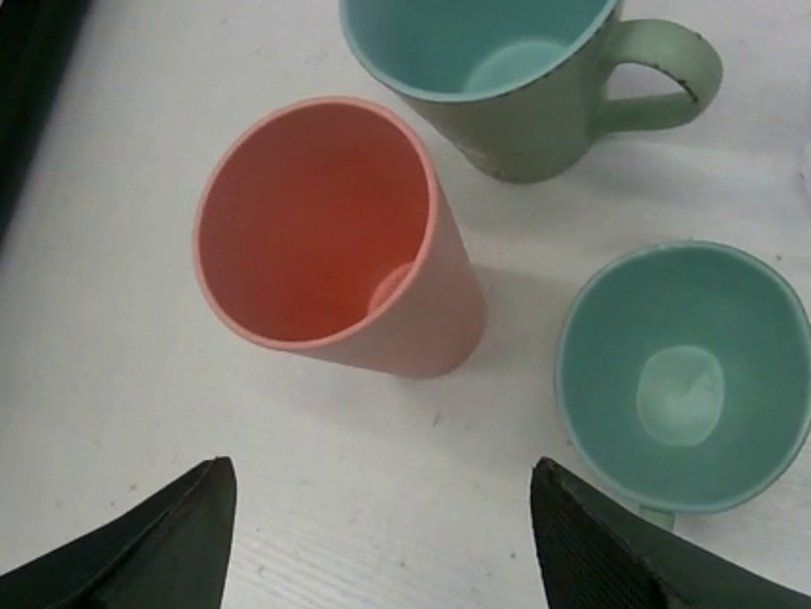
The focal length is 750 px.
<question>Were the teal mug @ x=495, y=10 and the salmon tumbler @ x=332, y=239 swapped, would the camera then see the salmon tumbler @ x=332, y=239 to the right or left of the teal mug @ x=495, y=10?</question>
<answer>right</answer>
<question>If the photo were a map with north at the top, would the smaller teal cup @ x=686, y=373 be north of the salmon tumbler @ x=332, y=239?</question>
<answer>no</answer>
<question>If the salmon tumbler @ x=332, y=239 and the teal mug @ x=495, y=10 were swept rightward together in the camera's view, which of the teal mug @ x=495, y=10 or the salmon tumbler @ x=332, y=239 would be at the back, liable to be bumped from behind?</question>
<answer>the salmon tumbler</answer>
